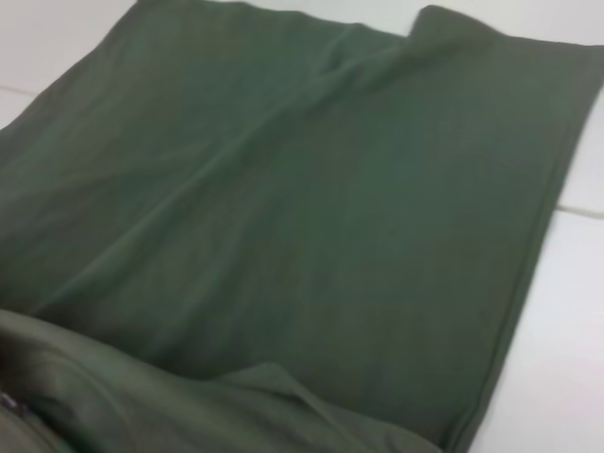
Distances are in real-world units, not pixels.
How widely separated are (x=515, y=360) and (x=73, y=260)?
1.056ft

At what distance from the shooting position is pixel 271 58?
0.538 m

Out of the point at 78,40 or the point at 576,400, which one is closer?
the point at 576,400

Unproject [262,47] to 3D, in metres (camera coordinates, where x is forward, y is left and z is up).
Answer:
(0.550, 0.043, 0.173)

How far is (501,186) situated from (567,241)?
58 millimetres

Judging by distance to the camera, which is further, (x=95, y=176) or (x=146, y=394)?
(x=95, y=176)

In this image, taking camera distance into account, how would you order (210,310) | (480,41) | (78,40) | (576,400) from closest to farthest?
1. (576,400)
2. (210,310)
3. (480,41)
4. (78,40)

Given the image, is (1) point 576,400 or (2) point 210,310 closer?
(1) point 576,400

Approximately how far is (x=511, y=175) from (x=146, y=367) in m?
0.275

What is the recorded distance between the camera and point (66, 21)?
666 millimetres

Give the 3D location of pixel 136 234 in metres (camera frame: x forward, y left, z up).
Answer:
(0.442, 0.132, -0.005)

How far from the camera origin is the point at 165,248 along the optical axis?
427 mm

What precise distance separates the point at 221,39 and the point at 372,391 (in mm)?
392

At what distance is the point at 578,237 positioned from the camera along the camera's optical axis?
36.0 centimetres

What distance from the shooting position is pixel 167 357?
14.57 inches

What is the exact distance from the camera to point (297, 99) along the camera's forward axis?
49.4 centimetres

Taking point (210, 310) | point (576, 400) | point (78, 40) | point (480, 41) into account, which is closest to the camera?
point (576, 400)

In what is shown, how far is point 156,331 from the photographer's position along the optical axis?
383 mm

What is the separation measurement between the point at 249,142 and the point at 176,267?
0.124 m

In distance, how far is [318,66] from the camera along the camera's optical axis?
51.5 cm

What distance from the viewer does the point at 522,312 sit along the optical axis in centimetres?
33.9

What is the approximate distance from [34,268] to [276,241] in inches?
7.58

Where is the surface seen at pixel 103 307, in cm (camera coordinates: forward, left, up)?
(40.7, 14.5, -5.6)
